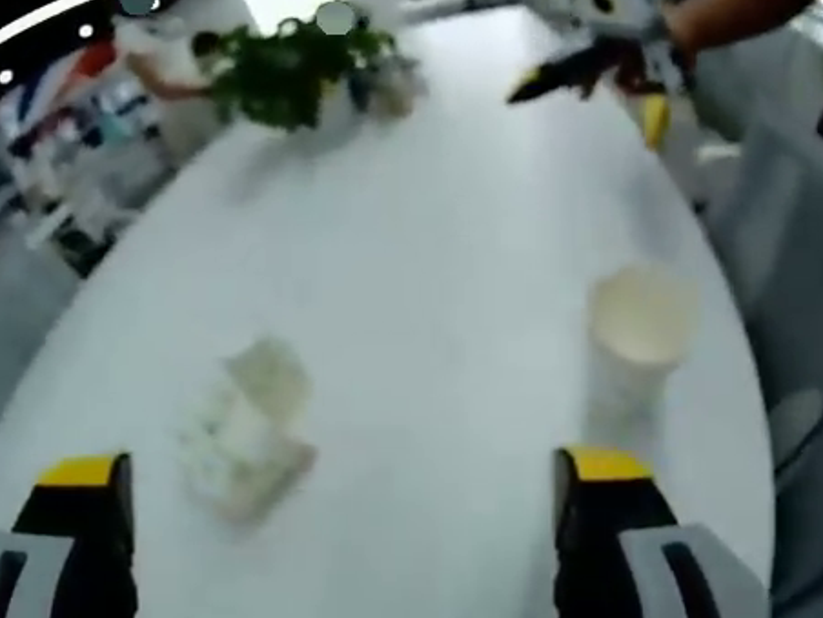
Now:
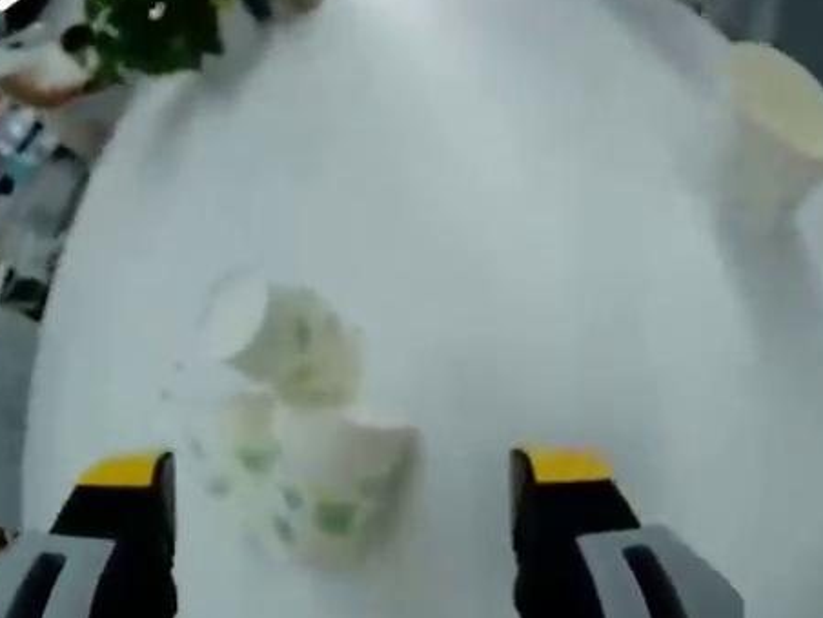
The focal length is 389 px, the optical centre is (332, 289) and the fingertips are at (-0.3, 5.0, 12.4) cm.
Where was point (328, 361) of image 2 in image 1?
[282, 390]
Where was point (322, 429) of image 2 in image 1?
[260, 426]
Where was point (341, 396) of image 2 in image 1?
[284, 416]
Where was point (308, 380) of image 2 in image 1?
[265, 394]
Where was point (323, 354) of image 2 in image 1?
[280, 385]
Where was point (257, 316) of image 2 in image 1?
[248, 344]
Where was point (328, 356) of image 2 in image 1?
[283, 387]
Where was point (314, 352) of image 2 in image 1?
[275, 381]
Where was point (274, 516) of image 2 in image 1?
[205, 461]
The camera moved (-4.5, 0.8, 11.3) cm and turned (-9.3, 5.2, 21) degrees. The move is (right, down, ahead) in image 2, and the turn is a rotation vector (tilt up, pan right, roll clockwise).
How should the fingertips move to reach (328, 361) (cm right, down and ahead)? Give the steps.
Match in image 1: (282, 390)
Lens distortion: small
Corrected for the turn = (282, 390) rotated by (9.3, -5.2, -21) degrees = (276, 344)
Parallax in x = 276 - 328 = -52 px
Pixels from centre = 276 - 332 = -56 px
Depth = (focal length × move right - pixels from centre × move ahead) / parallax = (389 × (-4.5) - (-56) × 11.3) / (-52) = (-1750.5 - (-632.8)) / (-52) = -1117.7 / (-52) = 21.5 cm
Right of the camera = (x - centre x) × depth / focal length = (328 - 332) × 21.5 / 389 = -0.2 cm
Down from the camera = (y - centre y) × depth / focal length = (361 - 289) × 21.5 / 389 = 4.0 cm
Offset = (right, down, depth) - fingertips = (-0.2, 4.0, 21.5) - (-0.3, 5.0, 12.4) = (0.1, -1.0, 9.1) cm
Between the fingers? no
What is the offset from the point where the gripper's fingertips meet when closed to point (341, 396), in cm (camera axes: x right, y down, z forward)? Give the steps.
Match in image 1: (284, 416)
Lens distortion: small
Corrected for the turn = (284, 416) rotated by (9.3, -5.2, -21) degrees = (287, 366)
Parallax in x = 287 - 341 = -54 px
Pixels from centre = 287 - 332 = -45 px
Depth = (focal length × move right - pixels from centre × move ahead) / parallax = (389 × (-4.5) - (-45) × 11.3) / (-54) = (-1750.5 - (-508.5)) / (-54) = -1242 / (-54) = 23.0 cm
Right of the camera ≈ 0.5 cm
Down from the camera ≈ 6.5 cm
Offset = (right, down, depth) - fingertips = (0.5, 6.5, 23.0) - (-0.3, 5.0, 12.4) = (0.8, 1.5, 10.6) cm
Between the fingers? no
